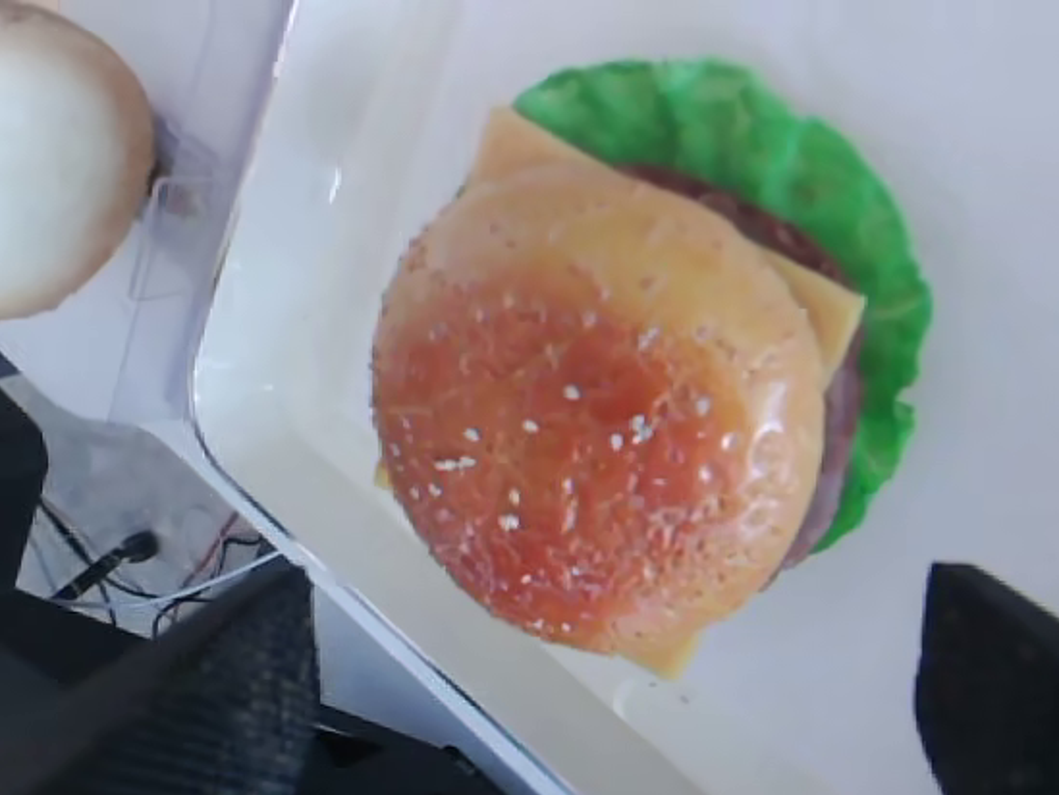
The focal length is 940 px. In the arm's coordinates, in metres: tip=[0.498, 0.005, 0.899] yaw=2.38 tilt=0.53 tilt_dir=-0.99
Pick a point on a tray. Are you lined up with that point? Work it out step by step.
Tray: at (1048, 145)
Spot straight below the gripper: (742, 525)
Offset right in the picture ≈ 0.033 m
Offset up in the picture ≈ 0.063 m
Picture right, in the arm's axes = (cos(yaw), sin(yaw)) = (cos(2.38), sin(2.38)) = (-0.724, 0.690)
Picture up, in the arm's axes = (-sin(yaw), cos(yaw)) = (-0.690, -0.724)
Move = offset right * picture right + offset up * picture up = 0.033 * (-0.724, 0.690) + 0.063 * (-0.690, -0.724) = (-0.067, -0.023) m
New position = tip + move = (0.498, 0.005) + (-0.067, -0.023) = (0.431, -0.018) m
Distance to move = sqrt((-0.067)^2 + (-0.023)^2) = 0.071 m
Lined up (within 0.02 m)? 0.071 >= 0.02, so no
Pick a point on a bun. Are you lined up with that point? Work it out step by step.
Bun: at (76, 124)
Spot straight below the gripper: (742, 525)
Offset right in the picture ≈ -0.220 m
Offset up in the picture ≈ 0.069 m
Picture right, in the arm's axes = (cos(yaw), sin(yaw)) = (cos(2.38), sin(2.38)) = (-0.724, 0.690)
Picture up, in the arm's axes = (-sin(yaw), cos(yaw)) = (-0.690, -0.724)
Move = offset right * picture right + offset up * picture up = -0.220 * (-0.724, 0.690) + 0.069 * (-0.690, -0.724) = (0.112, -0.202) m
New position = tip + move = (0.498, 0.005) + (0.112, -0.202) = (0.610, -0.197) m
Distance to move = sqrt(0.112^2 + (-0.202)^2) = 0.231 m
Lined up (within 0.02 m)? 0.231 >= 0.02, so no
